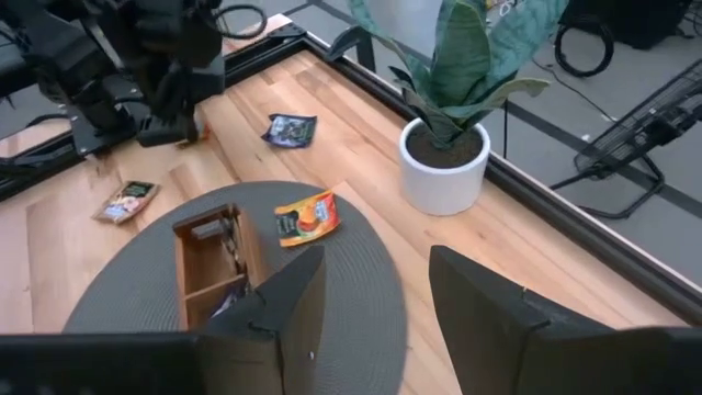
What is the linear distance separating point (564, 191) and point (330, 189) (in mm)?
1257

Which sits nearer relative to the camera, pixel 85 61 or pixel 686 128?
pixel 85 61

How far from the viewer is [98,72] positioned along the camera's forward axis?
518 mm

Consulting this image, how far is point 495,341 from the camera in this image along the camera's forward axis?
0.07 m

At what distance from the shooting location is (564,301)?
13.07 inches

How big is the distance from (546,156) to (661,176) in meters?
0.40

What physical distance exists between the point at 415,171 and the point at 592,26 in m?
2.18

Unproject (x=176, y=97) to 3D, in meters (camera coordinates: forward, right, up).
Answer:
(0.450, -0.218, 0.131)

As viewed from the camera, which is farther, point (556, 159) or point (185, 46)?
point (556, 159)

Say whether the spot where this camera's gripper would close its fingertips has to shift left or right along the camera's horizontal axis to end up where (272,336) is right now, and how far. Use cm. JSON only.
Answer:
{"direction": "left", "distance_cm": 2.2}

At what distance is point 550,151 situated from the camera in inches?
59.37

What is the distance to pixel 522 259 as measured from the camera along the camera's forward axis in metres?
0.36

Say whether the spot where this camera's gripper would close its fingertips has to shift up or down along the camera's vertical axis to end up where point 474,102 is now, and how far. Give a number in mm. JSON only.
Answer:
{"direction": "up", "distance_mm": 105}

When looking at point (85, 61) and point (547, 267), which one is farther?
point (85, 61)

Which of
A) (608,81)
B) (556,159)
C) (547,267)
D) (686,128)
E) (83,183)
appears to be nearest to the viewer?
(547,267)

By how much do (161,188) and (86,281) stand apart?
0.15 m

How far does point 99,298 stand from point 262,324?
1.483ft

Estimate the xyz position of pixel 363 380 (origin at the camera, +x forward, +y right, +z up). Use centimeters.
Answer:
(31.4, 1.4, -16.0)

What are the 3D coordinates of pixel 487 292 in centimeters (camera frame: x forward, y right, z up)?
(7.4, 2.9, -1.9)

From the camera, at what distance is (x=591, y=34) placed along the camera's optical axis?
76.73 inches

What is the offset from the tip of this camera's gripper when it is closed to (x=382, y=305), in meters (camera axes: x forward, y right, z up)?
(0.244, 0.024, -0.086)

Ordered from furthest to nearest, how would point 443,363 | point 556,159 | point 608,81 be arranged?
point 608,81
point 556,159
point 443,363

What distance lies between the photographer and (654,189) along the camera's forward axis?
1311mm

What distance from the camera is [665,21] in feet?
5.77

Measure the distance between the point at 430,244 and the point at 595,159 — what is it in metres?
1.20

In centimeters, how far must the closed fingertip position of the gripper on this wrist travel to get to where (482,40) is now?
21.8

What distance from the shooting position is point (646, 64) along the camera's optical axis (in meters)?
1.77
